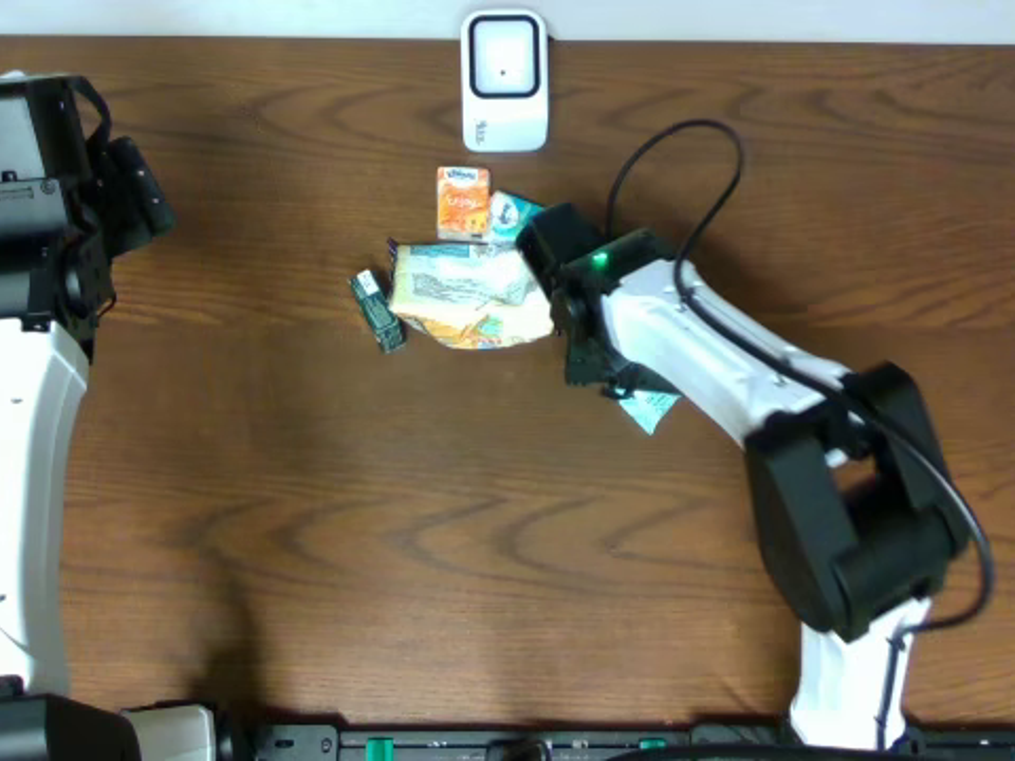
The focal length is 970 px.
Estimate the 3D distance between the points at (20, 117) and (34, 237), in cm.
6.9
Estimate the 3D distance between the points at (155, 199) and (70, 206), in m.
0.138
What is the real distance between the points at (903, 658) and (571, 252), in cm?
35.6
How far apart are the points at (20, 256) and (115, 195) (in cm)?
18.1
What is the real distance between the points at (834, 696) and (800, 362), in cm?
22.8
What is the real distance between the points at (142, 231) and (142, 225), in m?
0.004
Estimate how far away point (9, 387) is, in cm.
45.1
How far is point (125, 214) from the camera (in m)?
0.655
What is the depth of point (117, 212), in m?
0.653
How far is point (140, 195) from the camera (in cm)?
67.3
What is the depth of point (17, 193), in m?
0.517
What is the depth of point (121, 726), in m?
0.468
